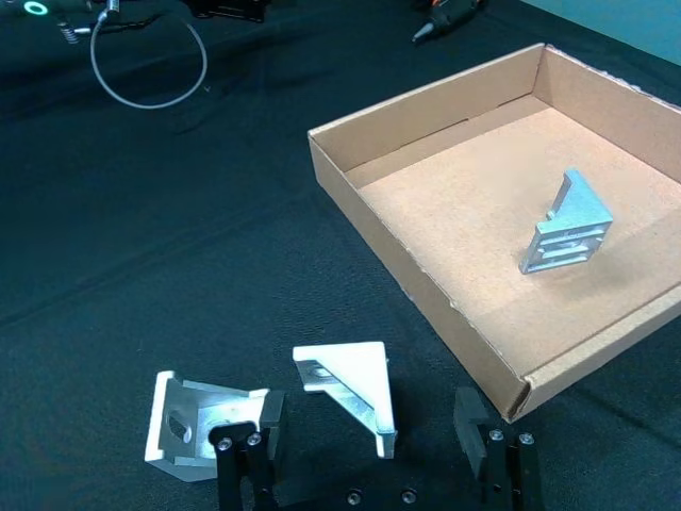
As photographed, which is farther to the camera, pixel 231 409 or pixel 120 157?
pixel 120 157

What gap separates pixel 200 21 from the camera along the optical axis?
500 millimetres

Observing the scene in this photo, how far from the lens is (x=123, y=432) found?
19.7 cm

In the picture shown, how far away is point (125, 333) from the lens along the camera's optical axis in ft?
0.76

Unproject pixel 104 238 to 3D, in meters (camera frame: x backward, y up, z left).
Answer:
(-0.282, 0.012, 0.159)

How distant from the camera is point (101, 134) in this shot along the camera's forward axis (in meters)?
0.36

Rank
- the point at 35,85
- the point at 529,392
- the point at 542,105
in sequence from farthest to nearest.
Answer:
the point at 35,85
the point at 542,105
the point at 529,392

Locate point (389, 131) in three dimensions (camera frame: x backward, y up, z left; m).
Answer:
(-0.300, 0.090, -0.036)

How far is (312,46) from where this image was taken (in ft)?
1.43

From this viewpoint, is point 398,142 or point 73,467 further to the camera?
point 398,142

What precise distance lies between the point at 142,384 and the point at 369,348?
0.401ft

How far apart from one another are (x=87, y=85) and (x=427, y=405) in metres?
0.45

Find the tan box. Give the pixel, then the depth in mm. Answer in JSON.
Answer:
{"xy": [426, 289], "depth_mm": 201}

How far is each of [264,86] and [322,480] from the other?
1.111ft

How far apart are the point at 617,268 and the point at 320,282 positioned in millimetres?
167

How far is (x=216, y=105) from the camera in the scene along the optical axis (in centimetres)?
37.7

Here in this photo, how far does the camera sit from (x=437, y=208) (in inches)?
10.75

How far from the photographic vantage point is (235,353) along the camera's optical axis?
0.716ft
